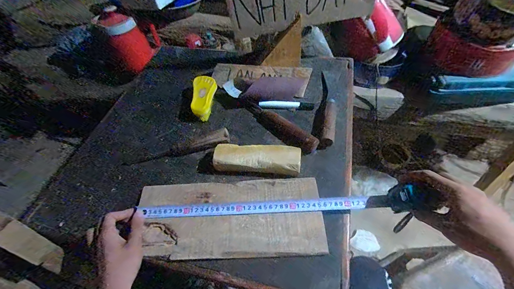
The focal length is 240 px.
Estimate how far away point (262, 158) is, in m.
0.471
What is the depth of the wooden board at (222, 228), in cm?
44.1
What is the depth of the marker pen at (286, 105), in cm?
60.1
